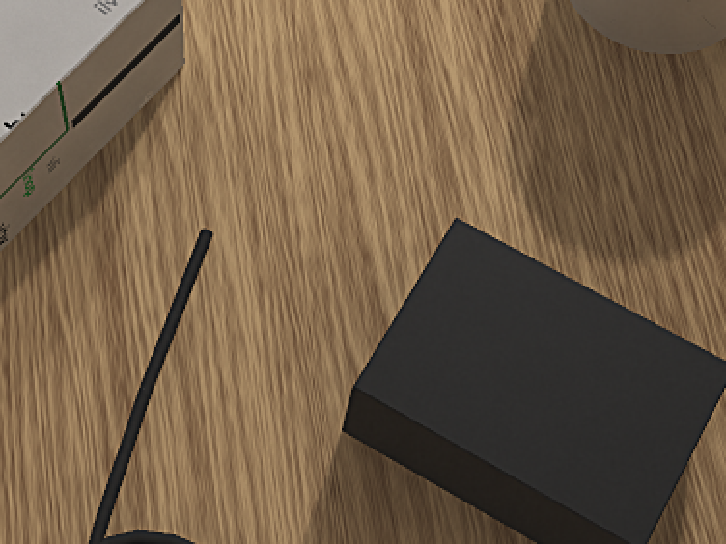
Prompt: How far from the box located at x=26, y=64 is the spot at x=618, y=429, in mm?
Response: ~262 millimetres.

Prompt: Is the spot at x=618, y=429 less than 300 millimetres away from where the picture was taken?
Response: No.

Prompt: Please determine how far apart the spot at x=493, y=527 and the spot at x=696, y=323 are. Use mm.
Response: ~124 millimetres.

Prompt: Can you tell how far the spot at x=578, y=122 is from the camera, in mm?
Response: ~681 millimetres.

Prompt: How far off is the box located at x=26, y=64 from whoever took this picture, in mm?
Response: ~579 millimetres.

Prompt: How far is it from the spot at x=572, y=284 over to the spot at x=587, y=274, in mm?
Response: ~64 millimetres.

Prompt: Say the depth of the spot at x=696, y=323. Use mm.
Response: ~648 millimetres.

